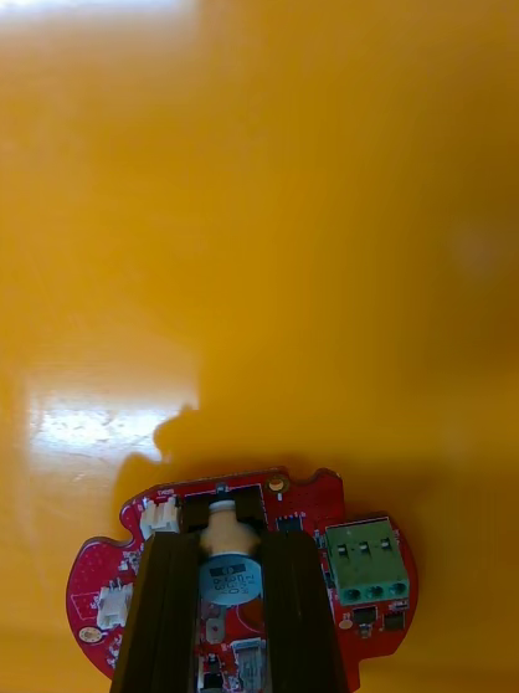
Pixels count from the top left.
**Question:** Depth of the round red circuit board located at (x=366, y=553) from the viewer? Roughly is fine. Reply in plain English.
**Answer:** The camera sees the round red circuit board located at (x=366, y=553) at a depth of 5 inches.

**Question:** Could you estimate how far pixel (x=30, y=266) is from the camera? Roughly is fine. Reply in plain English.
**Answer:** Pixel (x=30, y=266) has a depth from the camera of 4 inches.

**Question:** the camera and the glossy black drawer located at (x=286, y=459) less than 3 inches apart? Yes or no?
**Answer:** I'd need a view that shows the glossy black drawer, and this one doesn't.

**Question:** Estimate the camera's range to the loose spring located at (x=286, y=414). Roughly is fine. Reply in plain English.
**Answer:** I don't see a loose spring.

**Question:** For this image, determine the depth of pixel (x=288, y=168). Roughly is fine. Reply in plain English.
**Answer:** Pixel (x=288, y=168) is at a depth of 4 inches.

